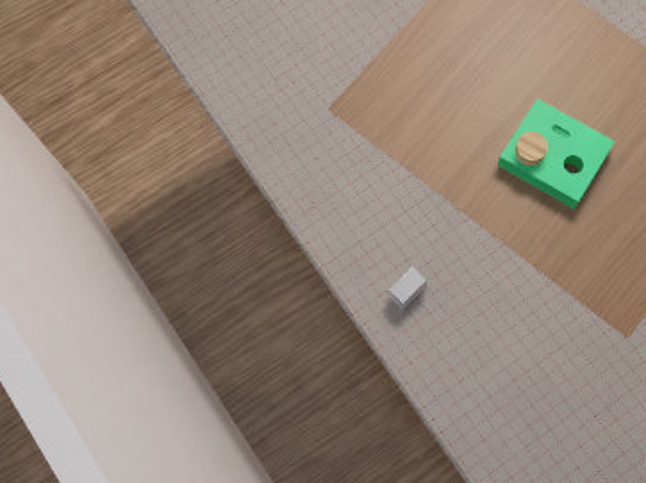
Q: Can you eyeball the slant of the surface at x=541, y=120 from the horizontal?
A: 1 deg
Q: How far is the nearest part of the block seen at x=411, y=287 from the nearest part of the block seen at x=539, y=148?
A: 16.7 cm
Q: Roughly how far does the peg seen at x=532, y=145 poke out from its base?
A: 1.6 cm
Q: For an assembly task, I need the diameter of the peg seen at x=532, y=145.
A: 3.5 cm
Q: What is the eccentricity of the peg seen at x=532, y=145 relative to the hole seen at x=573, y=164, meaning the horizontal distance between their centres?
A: 5.1 cm
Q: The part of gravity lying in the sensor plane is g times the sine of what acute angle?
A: 17 deg
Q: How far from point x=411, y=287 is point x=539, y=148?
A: 21.7 cm
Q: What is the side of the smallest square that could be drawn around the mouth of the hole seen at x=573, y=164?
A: 2.3 cm
